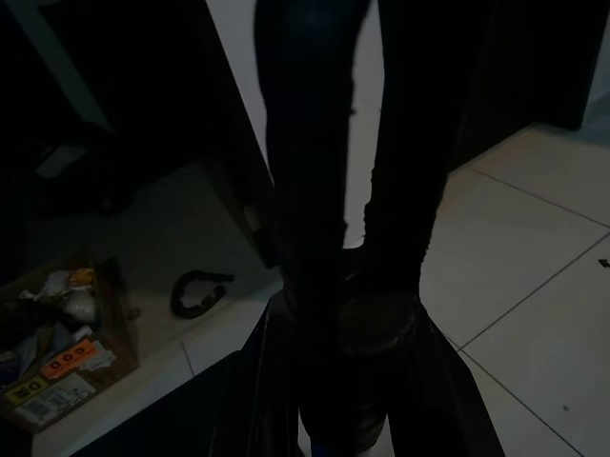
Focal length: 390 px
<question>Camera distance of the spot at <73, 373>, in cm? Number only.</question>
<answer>94.1</answer>
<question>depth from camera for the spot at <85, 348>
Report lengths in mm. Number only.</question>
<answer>931</answer>
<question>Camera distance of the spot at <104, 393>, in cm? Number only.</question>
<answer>100.3</answer>
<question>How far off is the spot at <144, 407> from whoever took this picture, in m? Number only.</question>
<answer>0.944</answer>
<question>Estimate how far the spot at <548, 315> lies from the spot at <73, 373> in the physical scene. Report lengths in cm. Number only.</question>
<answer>112.7</answer>
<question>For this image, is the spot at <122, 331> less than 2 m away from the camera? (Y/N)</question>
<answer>Y.</answer>
